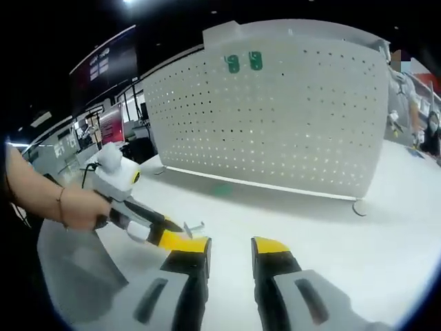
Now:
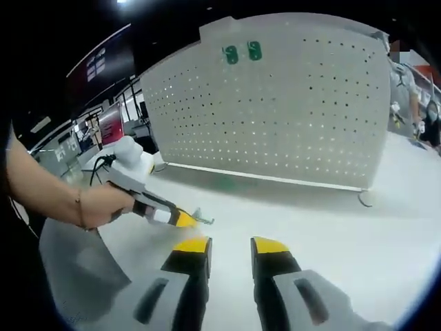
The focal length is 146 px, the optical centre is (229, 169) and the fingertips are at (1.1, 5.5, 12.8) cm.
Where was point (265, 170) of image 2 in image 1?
[262, 178]
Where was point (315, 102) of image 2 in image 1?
[313, 113]
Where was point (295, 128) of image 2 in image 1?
[292, 138]
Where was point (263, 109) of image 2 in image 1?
[262, 119]
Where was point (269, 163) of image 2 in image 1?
[266, 171]
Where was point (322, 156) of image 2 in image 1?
[317, 165]
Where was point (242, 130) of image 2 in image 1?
[241, 138]
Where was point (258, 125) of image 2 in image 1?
[257, 134]
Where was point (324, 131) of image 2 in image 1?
[320, 142]
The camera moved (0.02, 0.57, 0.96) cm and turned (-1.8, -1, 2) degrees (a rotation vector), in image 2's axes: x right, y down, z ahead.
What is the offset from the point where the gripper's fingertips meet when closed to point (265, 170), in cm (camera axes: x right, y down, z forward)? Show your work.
In image 1: (262, 178)
Lens distortion: small
With the camera's turn undone = (262, 178) rotated by (1.8, 1, -2) degrees = (265, 172)
Shift in y = 172 - 170 = 2 px, too small to triangulate
Depth ≈ 37.0 cm
Right of the camera ≈ 9.3 cm
Down from the camera ≈ 0.3 cm
From the fingertips = (right, down, depth) - fingertips = (9.3, 0.3, 37.0) - (1.1, 5.5, 12.8) = (8.2, -5.2, 24.2) cm
Between the fingers? no
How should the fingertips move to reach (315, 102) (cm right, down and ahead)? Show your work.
In image 1: (313, 113)
Lens distortion: too large to triangulate
Depth ≈ 22.8 cm
Right of the camera ≈ 17.0 cm
Down from the camera ≈ -13.2 cm
From the fingertips = (right, down, depth) - fingertips = (17.0, -13.2, 22.8) - (1.1, 5.5, 12.8) = (15.9, -18.7, 10.0) cm
Between the fingers? no
